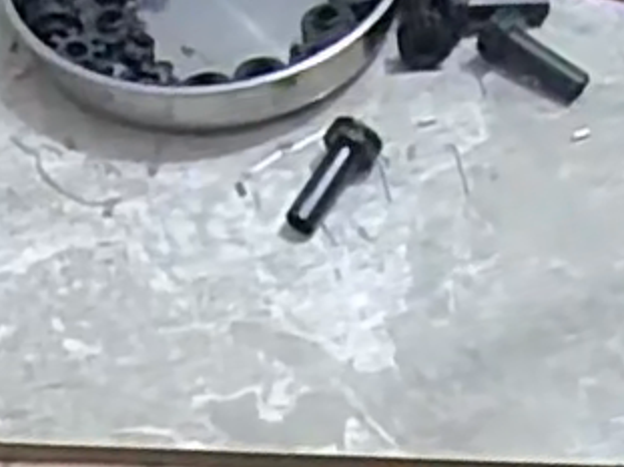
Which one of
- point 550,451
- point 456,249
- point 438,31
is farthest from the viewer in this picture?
point 438,31

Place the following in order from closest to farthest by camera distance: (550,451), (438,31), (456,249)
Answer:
(550,451)
(456,249)
(438,31)

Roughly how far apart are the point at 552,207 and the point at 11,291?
167 millimetres

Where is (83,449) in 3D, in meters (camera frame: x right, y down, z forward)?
(-0.063, 0.060, 0.355)

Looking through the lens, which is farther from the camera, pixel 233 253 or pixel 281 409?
pixel 233 253

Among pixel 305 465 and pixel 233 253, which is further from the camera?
pixel 233 253

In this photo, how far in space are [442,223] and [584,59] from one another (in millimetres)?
88

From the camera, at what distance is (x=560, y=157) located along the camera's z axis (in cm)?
40.5

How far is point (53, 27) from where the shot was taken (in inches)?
17.05

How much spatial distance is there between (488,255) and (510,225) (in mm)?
14

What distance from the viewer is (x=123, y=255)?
1.278ft

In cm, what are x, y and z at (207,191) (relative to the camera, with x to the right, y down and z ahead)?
(-3.3, -1.3, 40.3)

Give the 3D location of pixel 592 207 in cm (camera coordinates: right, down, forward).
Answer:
(8.7, -0.8, 39.1)

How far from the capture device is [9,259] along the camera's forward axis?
1.282 ft

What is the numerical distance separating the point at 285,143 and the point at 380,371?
0.297 ft

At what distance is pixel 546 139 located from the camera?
1.346 feet

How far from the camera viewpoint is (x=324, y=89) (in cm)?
42.5

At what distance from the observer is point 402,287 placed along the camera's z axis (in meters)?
0.378

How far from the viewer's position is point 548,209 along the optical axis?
15.43 inches

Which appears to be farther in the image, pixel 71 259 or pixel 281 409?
pixel 71 259

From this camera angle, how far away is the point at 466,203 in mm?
396

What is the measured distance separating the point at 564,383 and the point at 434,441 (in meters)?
0.041

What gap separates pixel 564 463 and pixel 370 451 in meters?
0.053
